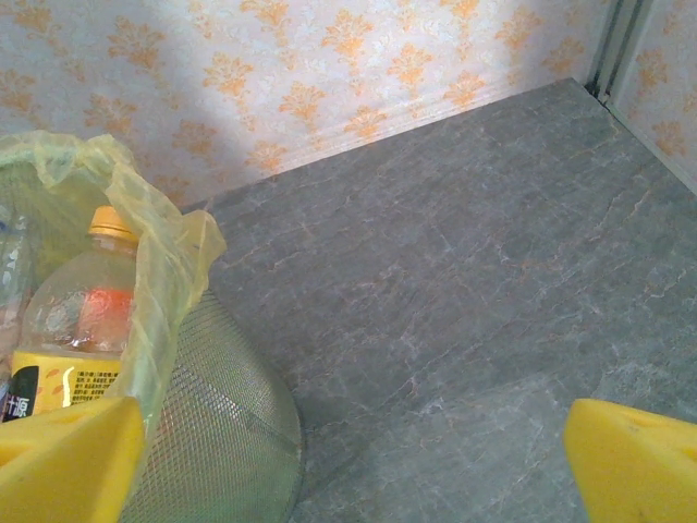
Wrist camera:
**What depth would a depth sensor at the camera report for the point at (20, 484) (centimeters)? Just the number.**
6.1

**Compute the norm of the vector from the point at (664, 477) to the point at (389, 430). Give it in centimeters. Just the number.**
35.0

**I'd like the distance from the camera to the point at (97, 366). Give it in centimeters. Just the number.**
20.5

